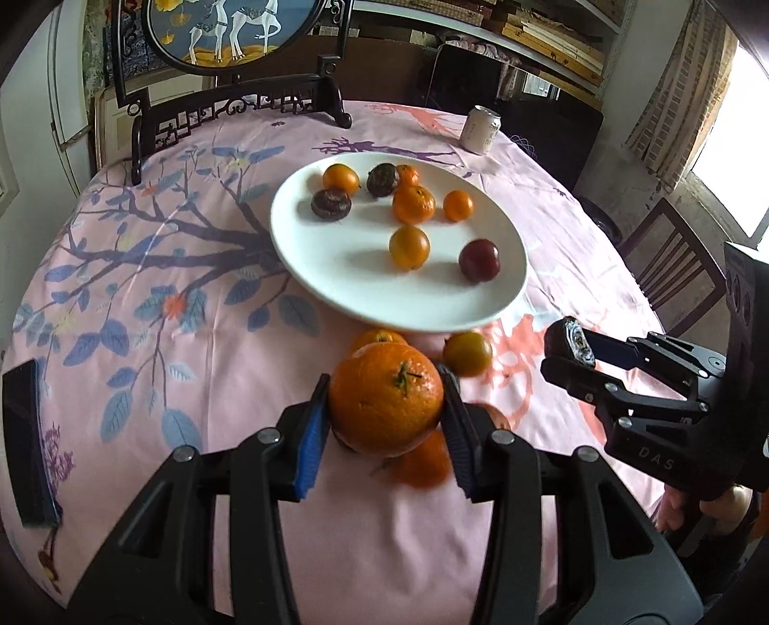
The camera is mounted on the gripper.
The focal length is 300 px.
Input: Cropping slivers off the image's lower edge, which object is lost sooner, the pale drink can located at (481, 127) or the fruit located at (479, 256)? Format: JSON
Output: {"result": "the fruit"}
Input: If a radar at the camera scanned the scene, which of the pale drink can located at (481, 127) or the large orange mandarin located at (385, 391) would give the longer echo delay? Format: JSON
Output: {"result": "the pale drink can"}
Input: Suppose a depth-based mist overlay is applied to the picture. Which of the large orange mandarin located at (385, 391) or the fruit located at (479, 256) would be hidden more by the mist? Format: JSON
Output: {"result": "the fruit"}
